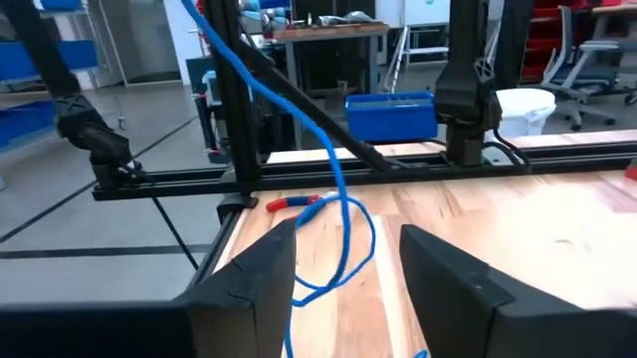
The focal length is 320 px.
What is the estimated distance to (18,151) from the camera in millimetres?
3514

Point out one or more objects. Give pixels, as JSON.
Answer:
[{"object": "cord strand", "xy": [341, 197]}]

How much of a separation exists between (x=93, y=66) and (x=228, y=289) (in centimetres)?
438.2

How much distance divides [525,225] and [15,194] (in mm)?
3348

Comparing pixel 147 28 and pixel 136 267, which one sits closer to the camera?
pixel 136 267

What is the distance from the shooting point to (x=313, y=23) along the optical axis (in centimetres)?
236.6

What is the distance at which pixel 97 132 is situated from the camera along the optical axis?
1.644 ft

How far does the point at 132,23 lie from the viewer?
5.110m

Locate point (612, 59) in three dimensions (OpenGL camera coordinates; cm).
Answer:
(258.3, 107.4, -281.9)

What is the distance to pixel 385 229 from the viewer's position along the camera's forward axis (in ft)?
1.346

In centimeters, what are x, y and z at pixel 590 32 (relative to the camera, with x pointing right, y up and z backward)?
(266.2, 146.0, -313.9)

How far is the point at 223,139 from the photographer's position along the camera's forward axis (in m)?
2.476

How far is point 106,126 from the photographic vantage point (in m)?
0.521

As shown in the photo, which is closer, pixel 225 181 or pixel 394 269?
pixel 394 269

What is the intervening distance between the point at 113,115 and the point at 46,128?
0.976 metres

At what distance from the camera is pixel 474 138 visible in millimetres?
497

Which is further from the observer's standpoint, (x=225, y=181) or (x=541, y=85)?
(x=541, y=85)

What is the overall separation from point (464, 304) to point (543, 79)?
12.182 feet
